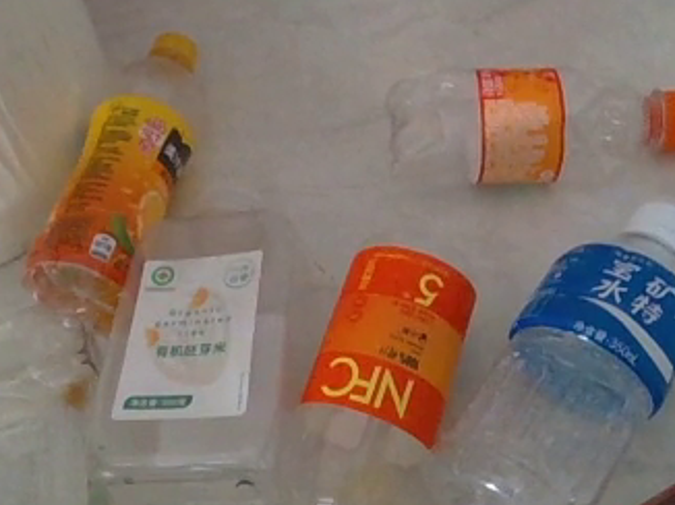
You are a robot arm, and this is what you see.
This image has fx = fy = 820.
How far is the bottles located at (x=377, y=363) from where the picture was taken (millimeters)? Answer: Around 326mm
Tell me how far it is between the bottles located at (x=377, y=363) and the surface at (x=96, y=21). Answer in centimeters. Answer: Around 43.5cm
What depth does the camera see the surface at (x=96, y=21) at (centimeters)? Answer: Around 63.2cm
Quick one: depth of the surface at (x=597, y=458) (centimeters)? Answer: Around 31.2cm
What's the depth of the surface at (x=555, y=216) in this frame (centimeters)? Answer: Around 43.1cm
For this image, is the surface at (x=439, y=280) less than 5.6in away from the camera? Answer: No
